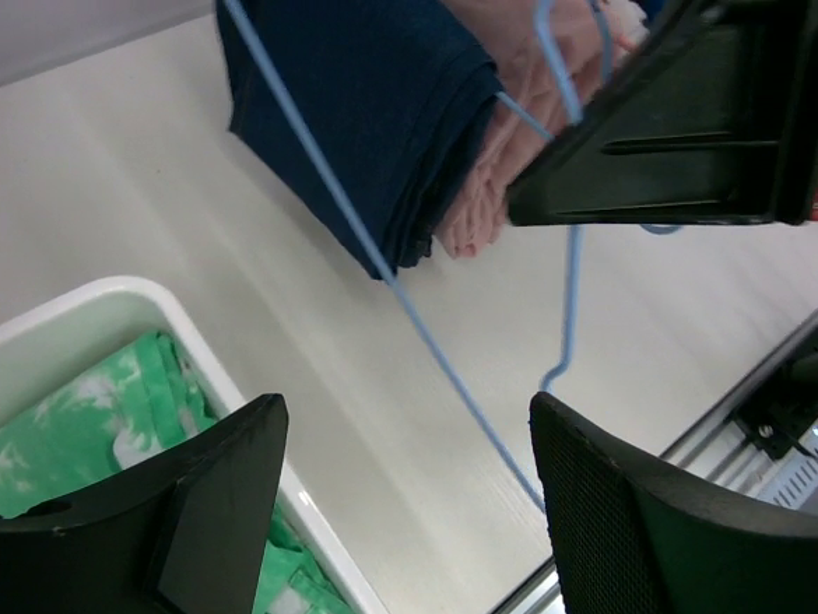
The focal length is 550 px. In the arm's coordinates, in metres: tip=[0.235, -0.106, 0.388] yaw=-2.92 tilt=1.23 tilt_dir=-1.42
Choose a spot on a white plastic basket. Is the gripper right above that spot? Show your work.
White plastic basket: pixel (18, 362)
Where the gripper would land: (335, 500)
Error right in the image ≈ -0.215 m
Error up in the image ≈ 0.072 m
Image right, in the arm's axes = (cos(yaw), sin(yaw)) = (cos(-2.92), sin(-2.92)) = (-0.976, -0.220)
Image up, in the arm's axes = (-sin(yaw), cos(yaw)) = (0.220, -0.976)
Move = error right · image right + error up · image up = -0.215 · (-0.976, -0.220) + 0.072 · (0.220, -0.976) = (0.226, -0.023) m
Goal = tip + move = (0.235, -0.106) + (0.226, -0.023) = (0.461, -0.129) m
Length of the move = √(0.226² + (-0.023)²) = 0.227 m
Lined up (within 0.02 m)? 0.227 ≥ 0.02, so no
